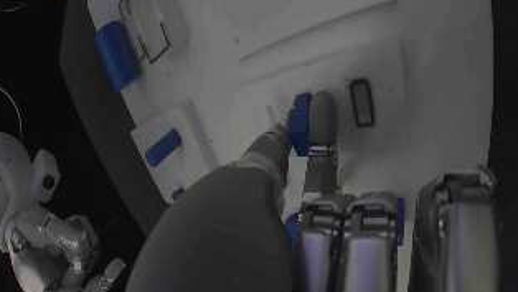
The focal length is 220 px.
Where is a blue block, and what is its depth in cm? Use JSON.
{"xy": [170, 142], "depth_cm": 19.3}
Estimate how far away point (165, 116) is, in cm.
19.8
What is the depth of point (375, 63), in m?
0.101
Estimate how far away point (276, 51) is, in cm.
13.0
